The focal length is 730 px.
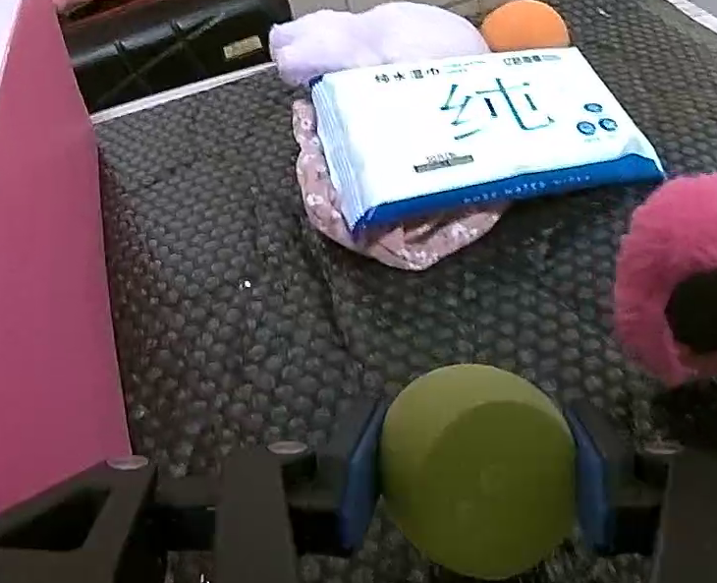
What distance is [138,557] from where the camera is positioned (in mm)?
82

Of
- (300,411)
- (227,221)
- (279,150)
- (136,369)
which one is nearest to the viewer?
(300,411)

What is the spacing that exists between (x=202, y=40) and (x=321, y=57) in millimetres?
598

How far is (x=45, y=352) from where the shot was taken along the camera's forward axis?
0.162m

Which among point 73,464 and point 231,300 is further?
point 231,300

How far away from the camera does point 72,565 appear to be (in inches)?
2.79

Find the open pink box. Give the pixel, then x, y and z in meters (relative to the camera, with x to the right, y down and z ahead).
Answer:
[37, 264], at (-0.084, -0.006, 0.178)

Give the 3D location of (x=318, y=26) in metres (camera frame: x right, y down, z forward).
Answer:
(-0.020, -0.119, 0.316)

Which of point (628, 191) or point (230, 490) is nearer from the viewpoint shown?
point (230, 490)

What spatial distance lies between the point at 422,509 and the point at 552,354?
4.54 inches

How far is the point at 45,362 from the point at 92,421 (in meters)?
0.031

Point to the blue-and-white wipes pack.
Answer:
(484, 140)

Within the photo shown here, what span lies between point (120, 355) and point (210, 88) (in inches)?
7.63

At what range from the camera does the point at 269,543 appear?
8.2 centimetres

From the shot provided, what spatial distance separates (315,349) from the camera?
0.805 ft

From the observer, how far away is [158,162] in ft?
1.125

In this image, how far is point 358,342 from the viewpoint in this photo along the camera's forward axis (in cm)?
24.4

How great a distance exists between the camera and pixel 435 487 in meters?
0.124

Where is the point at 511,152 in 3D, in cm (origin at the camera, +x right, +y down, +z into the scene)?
(5.4, -5.0, 25.5)

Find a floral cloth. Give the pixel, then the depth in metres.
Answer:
(420, 237), 0.262 metres
